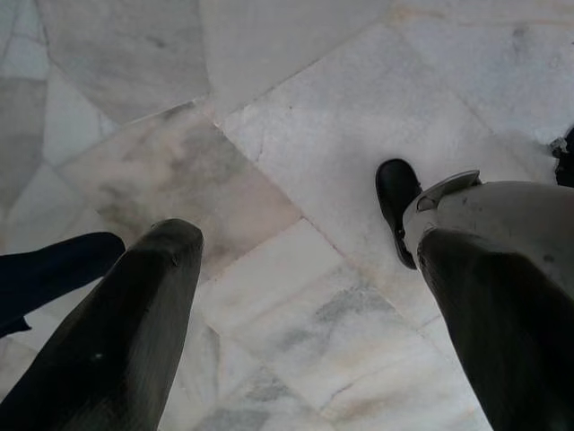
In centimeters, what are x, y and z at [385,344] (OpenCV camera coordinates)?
(18.1, 24.5, 67.7)

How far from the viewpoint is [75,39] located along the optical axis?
668mm

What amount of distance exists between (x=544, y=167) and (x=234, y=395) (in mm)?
721

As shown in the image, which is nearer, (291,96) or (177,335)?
(177,335)

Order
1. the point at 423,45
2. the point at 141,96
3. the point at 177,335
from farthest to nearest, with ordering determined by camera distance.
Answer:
the point at 141,96
the point at 423,45
the point at 177,335

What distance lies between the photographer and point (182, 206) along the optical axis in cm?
69.0

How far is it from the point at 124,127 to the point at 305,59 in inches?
14.22

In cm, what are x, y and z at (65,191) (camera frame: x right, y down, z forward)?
(-45.5, -4.6, 73.5)

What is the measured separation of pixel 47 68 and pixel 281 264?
0.584 metres

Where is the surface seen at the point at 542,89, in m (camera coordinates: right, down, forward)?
(0.399, -0.196, 0.564)

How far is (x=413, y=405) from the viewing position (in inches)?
27.35

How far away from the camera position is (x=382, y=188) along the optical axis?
0.607 metres

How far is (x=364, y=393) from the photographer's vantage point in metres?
0.705

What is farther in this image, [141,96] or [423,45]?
[141,96]

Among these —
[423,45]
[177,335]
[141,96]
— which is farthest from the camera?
[141,96]

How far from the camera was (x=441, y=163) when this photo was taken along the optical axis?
60.6 centimetres

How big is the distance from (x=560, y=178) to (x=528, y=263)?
0.647m

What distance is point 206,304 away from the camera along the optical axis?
0.720m

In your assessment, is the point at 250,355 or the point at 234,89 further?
the point at 250,355

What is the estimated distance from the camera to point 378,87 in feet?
1.957

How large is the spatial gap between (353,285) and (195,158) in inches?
14.69

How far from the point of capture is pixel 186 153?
0.668 meters

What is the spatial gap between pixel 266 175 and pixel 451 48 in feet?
1.198
